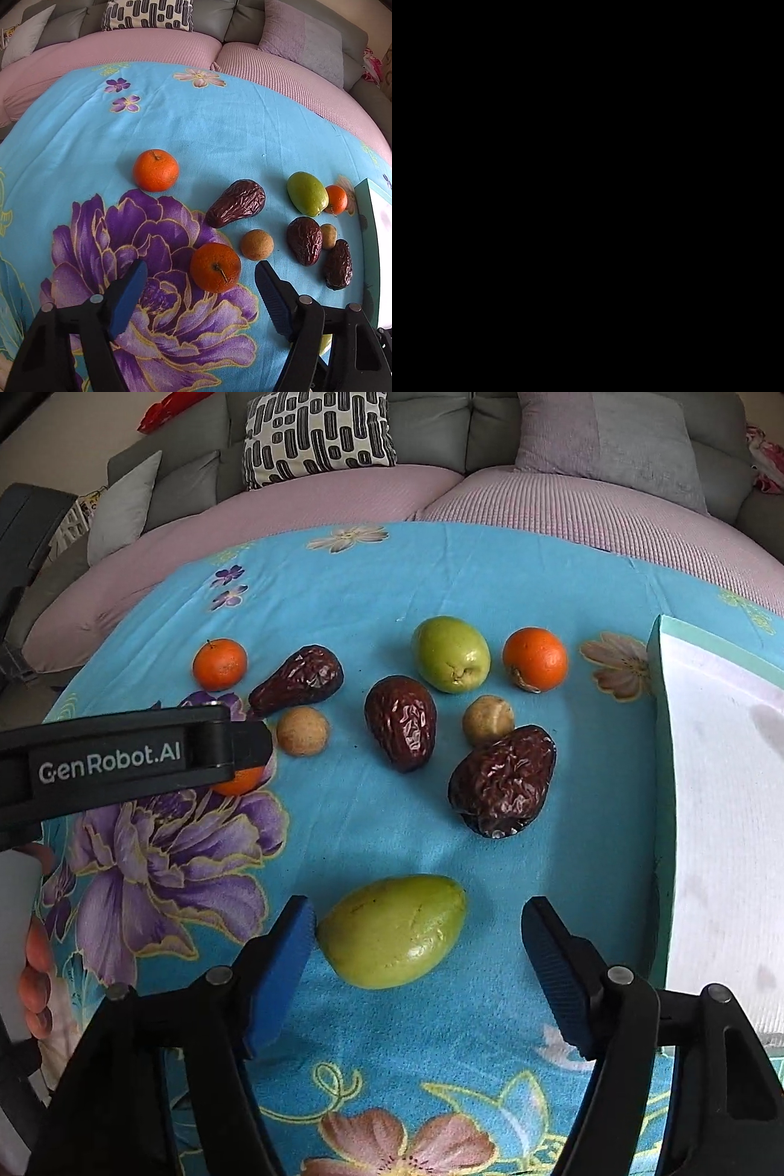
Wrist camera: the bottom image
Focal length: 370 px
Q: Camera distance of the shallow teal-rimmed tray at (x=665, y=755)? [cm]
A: about 13.8 cm
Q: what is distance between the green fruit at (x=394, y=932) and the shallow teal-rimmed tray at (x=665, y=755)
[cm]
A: about 13.7 cm
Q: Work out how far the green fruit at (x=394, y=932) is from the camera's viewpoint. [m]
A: about 0.114 m
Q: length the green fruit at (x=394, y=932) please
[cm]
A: about 5.3 cm
